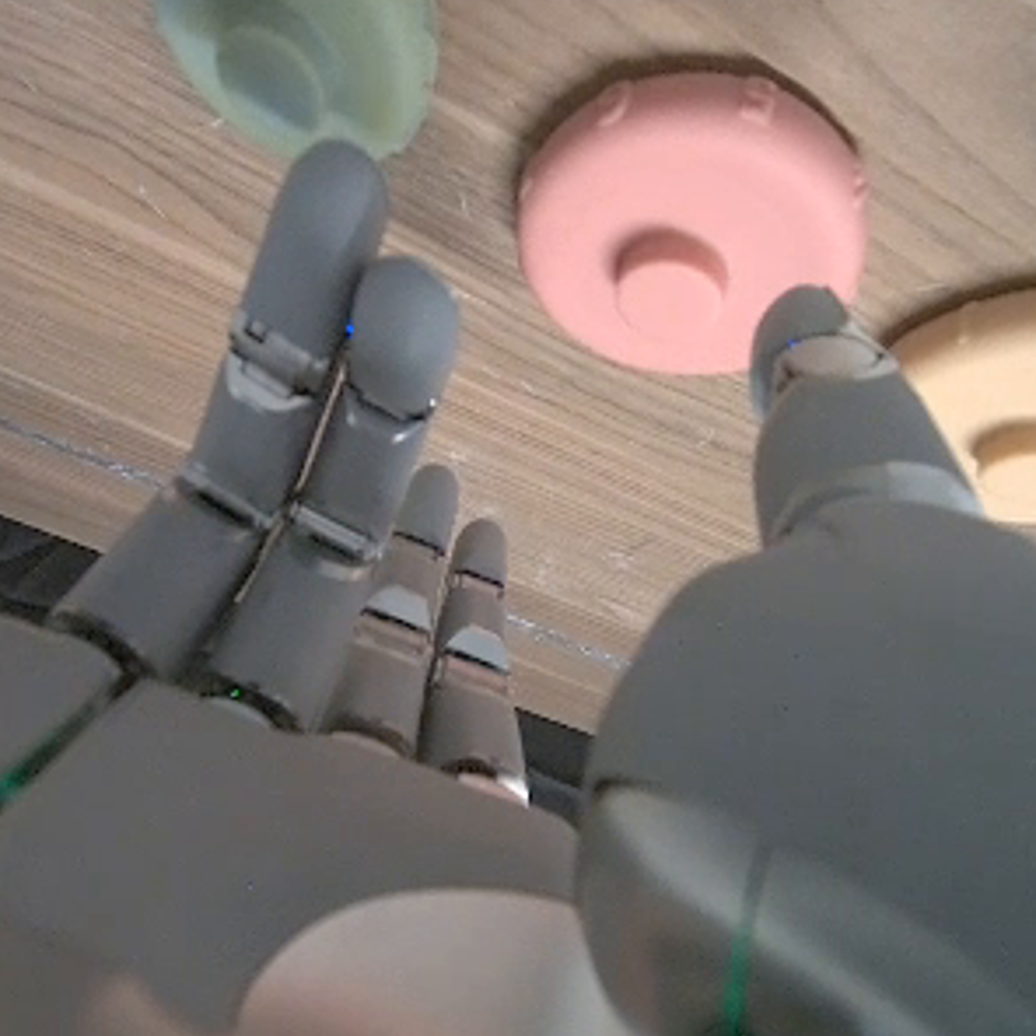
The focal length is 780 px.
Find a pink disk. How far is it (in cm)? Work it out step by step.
Pixel: (691, 194)
Edge pixels: (519, 224), (862, 224)
Size in the image = 862 - 519 = 343 px
Actual size ≈ 7.6 cm
Distance = focal length × actual size / size in the image = 780 × 7.6 / 343 = 17.3 cm
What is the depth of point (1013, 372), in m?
0.192
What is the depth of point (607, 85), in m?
0.176
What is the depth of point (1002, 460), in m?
0.209
